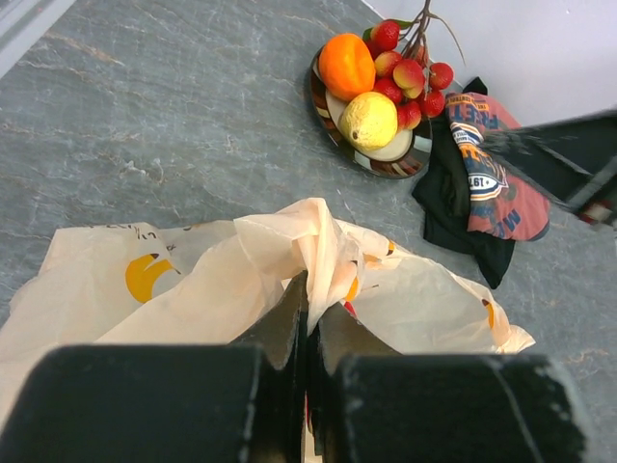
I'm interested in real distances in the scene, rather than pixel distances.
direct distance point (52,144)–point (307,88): 0.31 meters
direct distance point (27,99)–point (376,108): 0.36 meters
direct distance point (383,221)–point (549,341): 0.39 meters
